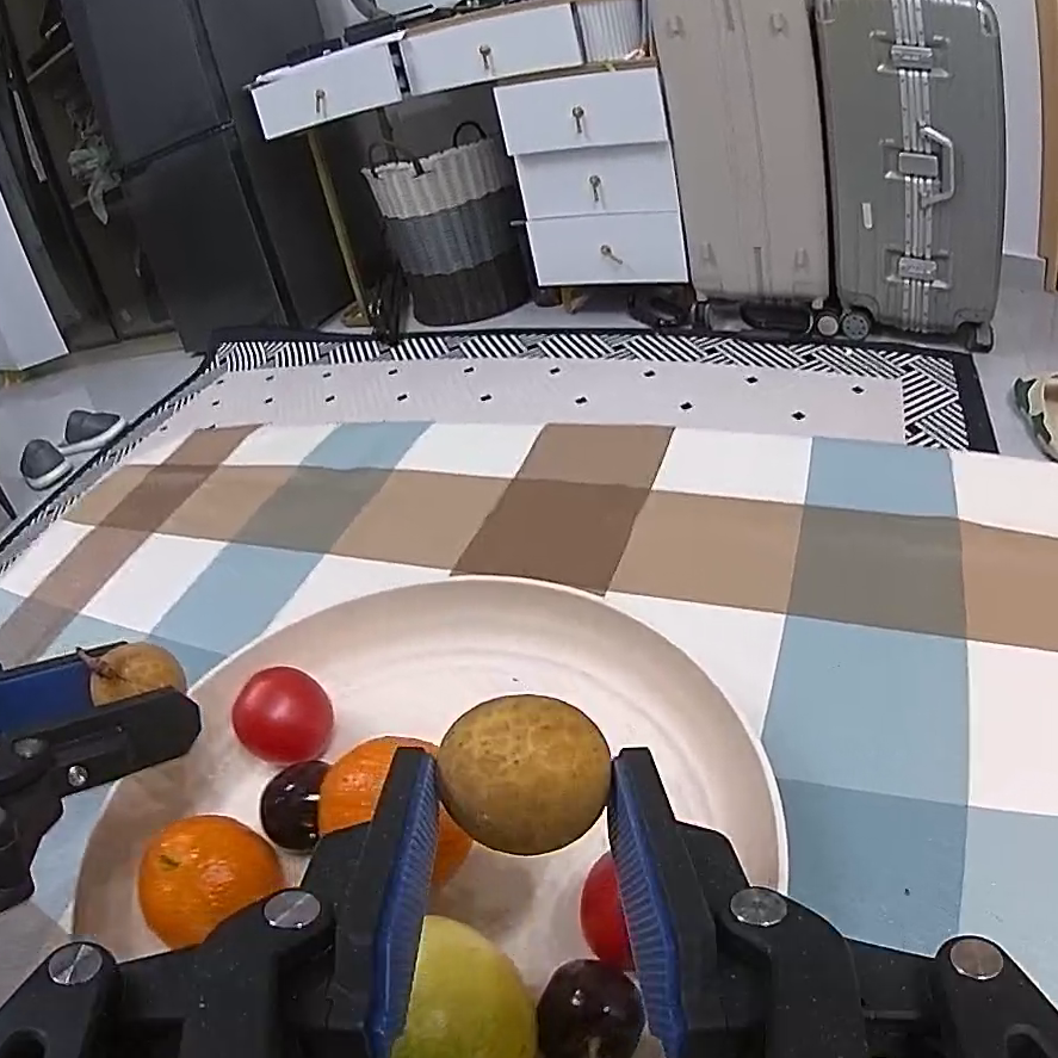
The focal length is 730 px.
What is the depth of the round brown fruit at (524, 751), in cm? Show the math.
True span ≈ 2.7 cm
Edges: (524, 695), (524, 854)
Span in the image = 854 - 695 = 159 px
Distance = focal length × true span / span in the image = 730 × 2.7 / 159 = 12.4 cm
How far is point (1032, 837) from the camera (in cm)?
18.0
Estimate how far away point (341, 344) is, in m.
2.100
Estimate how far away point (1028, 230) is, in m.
1.708
